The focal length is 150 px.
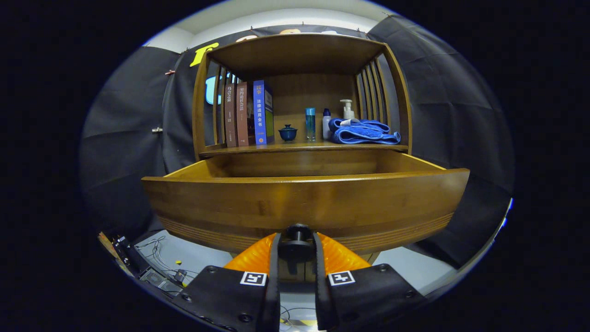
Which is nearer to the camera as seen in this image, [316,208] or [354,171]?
[316,208]

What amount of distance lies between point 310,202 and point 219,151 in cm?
28.2

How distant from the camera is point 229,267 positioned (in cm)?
7.3

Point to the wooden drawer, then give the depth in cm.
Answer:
(304, 203), 15.0 cm

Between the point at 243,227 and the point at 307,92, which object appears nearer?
the point at 243,227

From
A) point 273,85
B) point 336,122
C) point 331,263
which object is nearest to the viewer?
point 331,263

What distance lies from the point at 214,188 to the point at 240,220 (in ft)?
0.17

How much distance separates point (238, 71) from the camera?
43.9cm

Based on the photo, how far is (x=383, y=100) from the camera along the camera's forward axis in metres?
0.36

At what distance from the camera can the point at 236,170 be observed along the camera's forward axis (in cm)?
40.8

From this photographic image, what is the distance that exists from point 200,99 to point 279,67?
0.37m

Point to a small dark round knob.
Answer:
[297,233]

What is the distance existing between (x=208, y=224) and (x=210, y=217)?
1.6 cm

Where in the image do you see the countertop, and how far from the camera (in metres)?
[304, 147], 0.306 metres

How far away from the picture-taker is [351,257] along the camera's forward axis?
8.9 cm

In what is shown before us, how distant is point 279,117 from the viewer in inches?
24.20

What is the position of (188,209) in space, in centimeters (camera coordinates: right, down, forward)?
(-15.0, 5.8, 16.0)

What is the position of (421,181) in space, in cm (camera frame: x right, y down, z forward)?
(14.8, 1.3, 13.8)

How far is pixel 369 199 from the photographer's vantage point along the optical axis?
14.7cm

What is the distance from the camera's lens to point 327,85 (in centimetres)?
55.6
